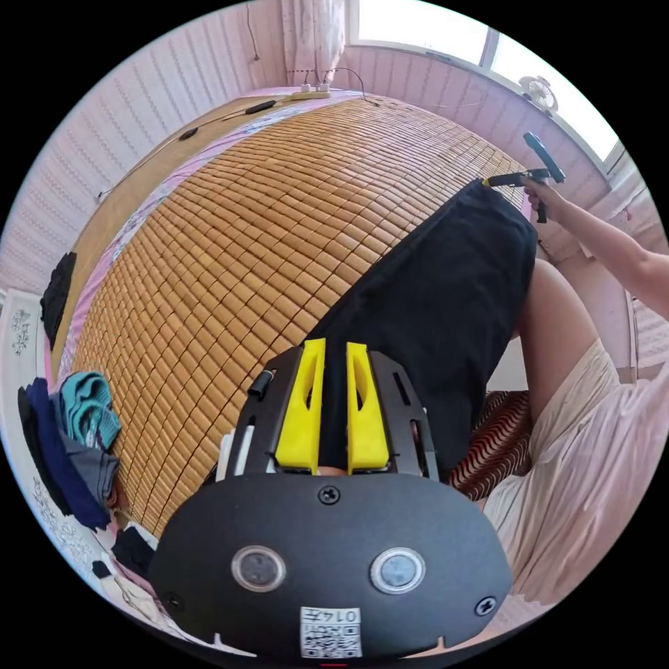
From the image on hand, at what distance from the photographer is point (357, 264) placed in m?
0.337

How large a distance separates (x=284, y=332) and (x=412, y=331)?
20.4cm

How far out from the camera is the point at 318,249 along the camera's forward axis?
0.346 meters

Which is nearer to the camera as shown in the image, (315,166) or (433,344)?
(433,344)

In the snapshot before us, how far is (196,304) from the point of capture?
1.077ft

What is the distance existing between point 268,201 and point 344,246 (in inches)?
9.11

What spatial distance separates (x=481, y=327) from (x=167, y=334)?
0.613 metres

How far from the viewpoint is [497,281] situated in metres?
0.314

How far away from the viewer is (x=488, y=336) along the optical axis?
0.291 meters

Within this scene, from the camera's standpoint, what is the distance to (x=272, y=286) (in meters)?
0.334

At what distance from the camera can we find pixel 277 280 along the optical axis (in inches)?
13.20

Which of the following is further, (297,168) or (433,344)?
(297,168)

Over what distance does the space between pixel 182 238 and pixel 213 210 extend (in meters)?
0.107

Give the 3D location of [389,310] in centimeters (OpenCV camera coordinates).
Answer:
(8.0, -4.9, 29.6)

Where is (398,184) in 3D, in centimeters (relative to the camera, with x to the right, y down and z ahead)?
(15.0, -39.1, 37.8)

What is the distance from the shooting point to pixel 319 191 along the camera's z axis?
0.377 meters

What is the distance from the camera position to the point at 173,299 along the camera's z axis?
1.084 ft

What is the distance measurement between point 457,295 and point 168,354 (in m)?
0.568

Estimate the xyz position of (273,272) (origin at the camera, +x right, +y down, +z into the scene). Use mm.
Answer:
(-120, -130, 339)

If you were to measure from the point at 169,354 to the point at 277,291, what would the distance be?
260 millimetres
